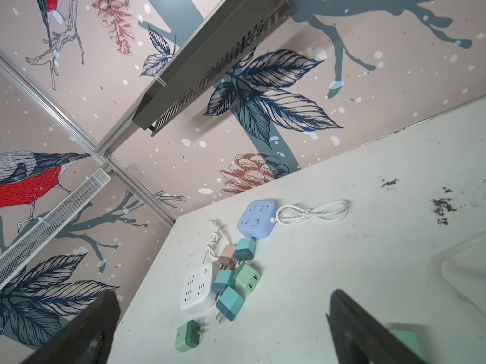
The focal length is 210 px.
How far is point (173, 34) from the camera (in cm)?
53.9
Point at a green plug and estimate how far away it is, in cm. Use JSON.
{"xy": [187, 336], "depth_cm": 42.7}
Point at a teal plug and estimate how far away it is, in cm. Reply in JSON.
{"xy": [229, 303], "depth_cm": 41.7}
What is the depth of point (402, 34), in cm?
40.8
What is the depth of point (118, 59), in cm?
62.4
